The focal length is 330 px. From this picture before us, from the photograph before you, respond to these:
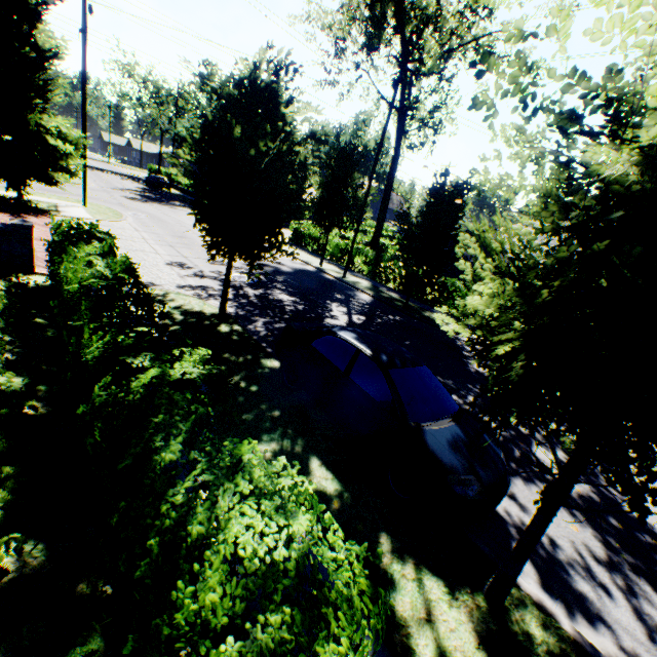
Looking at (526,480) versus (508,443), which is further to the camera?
(508,443)

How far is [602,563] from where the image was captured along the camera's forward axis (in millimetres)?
4910

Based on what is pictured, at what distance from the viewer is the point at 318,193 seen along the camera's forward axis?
2002 centimetres

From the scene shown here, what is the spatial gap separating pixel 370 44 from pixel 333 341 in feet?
85.7

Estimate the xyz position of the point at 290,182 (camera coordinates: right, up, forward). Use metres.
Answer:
(-0.82, 3.10, 6.96)

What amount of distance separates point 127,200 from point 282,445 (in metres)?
29.3

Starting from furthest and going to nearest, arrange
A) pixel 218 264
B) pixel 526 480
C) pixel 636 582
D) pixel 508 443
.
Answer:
1. pixel 218 264
2. pixel 508 443
3. pixel 526 480
4. pixel 636 582

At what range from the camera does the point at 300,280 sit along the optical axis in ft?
54.1

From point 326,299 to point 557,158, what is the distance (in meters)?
12.0

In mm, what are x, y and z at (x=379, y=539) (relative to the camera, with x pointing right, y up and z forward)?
(650, -2699, 4203)

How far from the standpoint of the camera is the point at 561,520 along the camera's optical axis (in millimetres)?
5504

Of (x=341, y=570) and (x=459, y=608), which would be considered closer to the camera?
(x=341, y=570)

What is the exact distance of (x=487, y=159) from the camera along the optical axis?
3.22 metres

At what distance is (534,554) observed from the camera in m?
4.74

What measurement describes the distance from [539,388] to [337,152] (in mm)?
17524

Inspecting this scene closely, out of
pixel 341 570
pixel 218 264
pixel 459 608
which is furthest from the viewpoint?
pixel 218 264

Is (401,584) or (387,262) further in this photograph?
(387,262)

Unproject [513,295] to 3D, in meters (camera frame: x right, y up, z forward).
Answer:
(1.28, 0.23, 2.27)

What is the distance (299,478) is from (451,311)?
17.2 meters

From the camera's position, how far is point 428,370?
6.21 metres

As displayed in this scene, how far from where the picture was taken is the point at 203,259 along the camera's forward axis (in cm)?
1549

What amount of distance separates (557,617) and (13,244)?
12.8 m

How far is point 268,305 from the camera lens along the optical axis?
1177 cm
